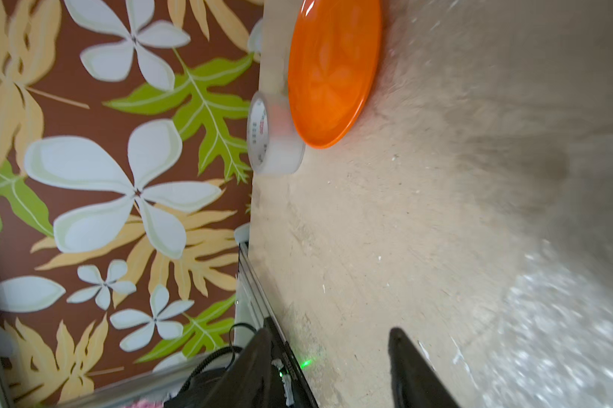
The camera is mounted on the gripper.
**Question:** The bubble wrap at (x=590, y=356) would end up on which side, right or left, if the picture were turned through 180°?
**Answer:** Left

**Question:** Someone sharing the camera's viewpoint is told to glance toward the bubble wrap at (x=590, y=356). With 12 o'clock straight ahead, should they glance nearer 9 o'clock or 3 o'clock?
**Answer:** 3 o'clock

